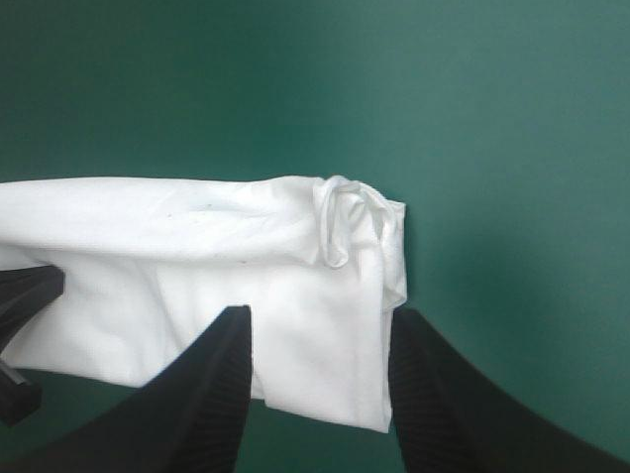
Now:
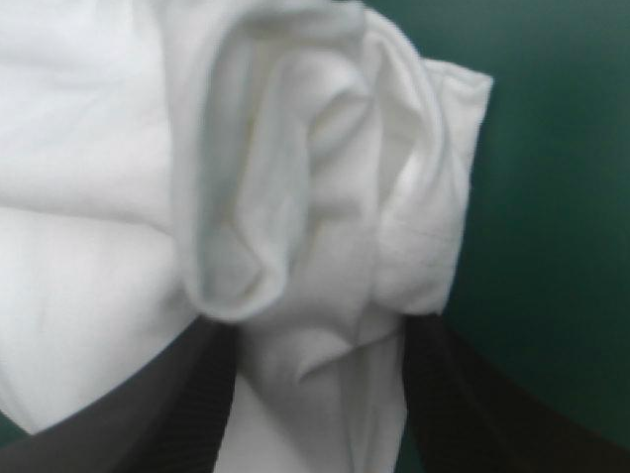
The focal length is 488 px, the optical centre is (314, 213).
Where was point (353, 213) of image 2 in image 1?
[361, 257]
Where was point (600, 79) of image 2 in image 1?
[438, 202]
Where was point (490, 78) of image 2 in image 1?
[404, 203]
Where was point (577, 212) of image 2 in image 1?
[441, 247]
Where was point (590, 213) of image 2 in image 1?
[445, 246]
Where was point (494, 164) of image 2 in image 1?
[411, 233]
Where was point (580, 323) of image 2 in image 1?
[451, 289]
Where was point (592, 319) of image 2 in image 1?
[455, 286]
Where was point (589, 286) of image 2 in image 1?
[451, 273]
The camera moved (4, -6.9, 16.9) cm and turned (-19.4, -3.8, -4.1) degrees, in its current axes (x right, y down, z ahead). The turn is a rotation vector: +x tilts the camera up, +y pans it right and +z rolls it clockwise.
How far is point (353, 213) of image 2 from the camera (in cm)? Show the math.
Same point in image 1: (361, 257)
Lens distortion: small
Corrected for the turn = (361, 257) rotated by (19.4, 3.8, 4.1) degrees = (399, 93)
Parallax in y = 93 − 213 = -120 px
Pixels from centre = 93 − 213 = -120 px
Depth = (focal length × move down − pixels from centre × move ahead) / parallax = (488 × (-6.9) − (-120) × 16.9) / (-120) = (-3367.2 − (-2028)) / (-120) = -1339.2 / (-120) = 11.2 cm
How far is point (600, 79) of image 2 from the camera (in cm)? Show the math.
Same point in image 1: (438, 202)
Lens distortion: small
Corrected for the turn = (438, 202) rotated by (19.4, 3.8, 4.1) degrees = (490, 38)
Parallax in x = 490 − 600 = -110 px
Pixels from centre = 490 − 314 = 176 px
Depth = (focal length × move right − pixels from centre × move ahead) / parallax = (488 × 4 − 176 × 16.9) / (-110) = (1952 − 2974.4) / (-110) = -1022.4 / (-110) = 9.3 cm
